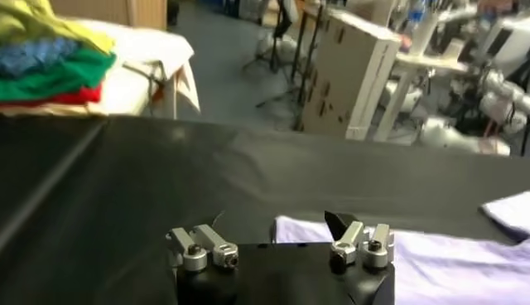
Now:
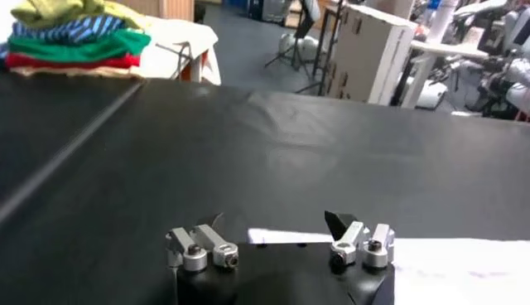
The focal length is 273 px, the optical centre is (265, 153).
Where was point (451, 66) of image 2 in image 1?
[429, 74]
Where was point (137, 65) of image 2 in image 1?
[97, 99]
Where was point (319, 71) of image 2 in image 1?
[298, 74]
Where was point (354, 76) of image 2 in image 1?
[337, 86]
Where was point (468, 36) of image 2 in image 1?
[448, 49]
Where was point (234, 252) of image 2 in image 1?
moved
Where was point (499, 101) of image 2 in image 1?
[472, 109]
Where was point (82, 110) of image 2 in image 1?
[21, 173]
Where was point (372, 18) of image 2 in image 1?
[355, 29]
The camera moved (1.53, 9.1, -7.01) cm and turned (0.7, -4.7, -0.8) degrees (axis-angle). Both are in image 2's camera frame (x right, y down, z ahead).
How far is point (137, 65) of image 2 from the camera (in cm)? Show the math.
In image 1: (97, 99)
Lens distortion: small
With the camera's turn undone = (97, 99) rotated by (-0.7, 4.7, 0.8) degrees = (127, 103)
Shift in y = 103 − 65 = 38 px
Pixels from centre = 103 − 153 = -50 px
Depth = (focal length × move down − pixels from centre × move ahead) / shift = (273 × 9.1 − (-50) × (-7.01)) / 38 = (2484.3 − 350.5) / 38 = 2133.8 / 38 = 56.2 cm
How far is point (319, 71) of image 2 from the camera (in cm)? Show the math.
In image 1: (298, 74)
Lens distortion: small
With the camera's turn undone = (298, 74) rotated by (-0.7, 4.7, 0.8) degrees = (322, 77)
Shift in y = 77 − 71 = 6 px, too small to triangulate
Estimated depth ≈ 337.9 cm
